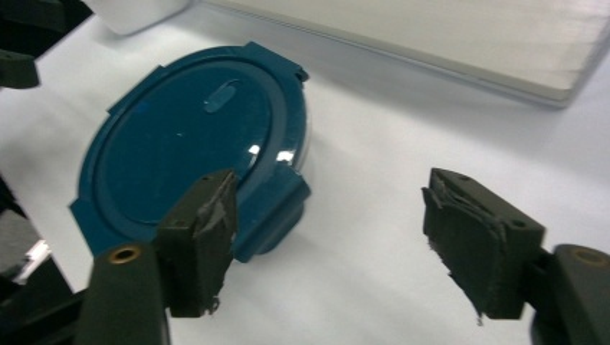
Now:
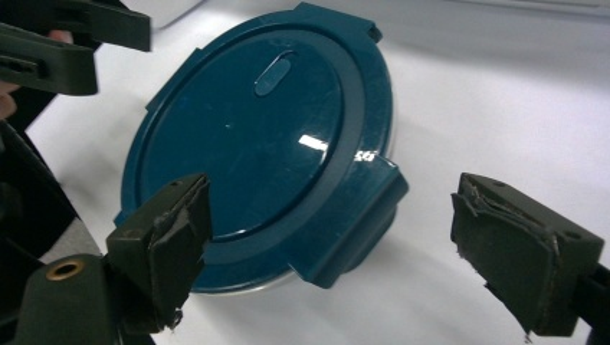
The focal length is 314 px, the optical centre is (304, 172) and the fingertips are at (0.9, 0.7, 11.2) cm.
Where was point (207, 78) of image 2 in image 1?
[166, 92]
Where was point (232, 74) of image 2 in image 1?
[187, 92]
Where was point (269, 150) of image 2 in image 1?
[211, 156]
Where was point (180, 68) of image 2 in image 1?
[143, 80]
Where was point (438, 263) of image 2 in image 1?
[340, 258]
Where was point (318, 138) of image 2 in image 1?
[249, 151]
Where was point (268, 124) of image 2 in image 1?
[212, 136]
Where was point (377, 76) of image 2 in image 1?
[297, 109]
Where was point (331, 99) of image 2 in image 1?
[262, 122]
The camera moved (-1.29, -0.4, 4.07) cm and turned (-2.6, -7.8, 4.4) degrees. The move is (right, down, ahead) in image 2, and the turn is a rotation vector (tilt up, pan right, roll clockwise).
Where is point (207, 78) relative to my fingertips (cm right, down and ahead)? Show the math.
In image 1: (166, 92)
Lens distortion: small
With the camera's turn undone = (166, 92) rotated by (2.6, 7.8, -4.4) degrees = (207, 90)
Shift in y = 90 - 78 = 12 px
Pixels from centre = 90 - 172 = -82 px
Depth = (focal length * move down - pixels from centre * move ahead) / shift = (314 * (-0.4) - (-82) * 4.07) / 12 = (-125.6 - (-333.74)) / 12 = 208.14 / 12 = 17.3 cm
Right of the camera = (x - centre x) * depth / focal length = (207 - 304) * 17.3 / 314 = -5.3 cm
Down from the camera = (y - centre y) * depth / focal length = (78 - 172) * 17.3 / 314 = -5.2 cm
From the fingertips = (right, down, depth) - fingertips = (-5.3, -5.2, 17.3) - (0.9, 0.7, 11.2) = (-6.2, -5.9, 6.1) cm
Between the fingers? no
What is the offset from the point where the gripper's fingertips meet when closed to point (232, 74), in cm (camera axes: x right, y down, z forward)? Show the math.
In image 1: (187, 92)
Lens distortion: small
With the camera's turn undone = (187, 92) rotated by (2.6, 7.8, -4.4) degrees = (226, 88)
Shift in y = 88 - 74 = 14 px
Pixels from centre = 88 - 172 = -84 px
Depth = (focal length * move down - pixels from centre * move ahead) / shift = (314 * (-0.4) - (-84) * 4.07) / 14 = (-125.6 - (-341.88)) / 14 = 216.28 / 14 = 15.4 cm
Right of the camera = (x - centre x) * depth / focal length = (232 - 304) * 15.4 / 314 = -3.5 cm
Down from the camera = (y - centre y) * depth / focal length = (74 - 172) * 15.4 / 314 = -4.8 cm
From the fingertips = (right, down, depth) - fingertips = (-3.5, -4.8, 15.4) - (0.9, 0.7, 11.2) = (-4.4, -5.5, 4.2) cm
Between the fingers? no
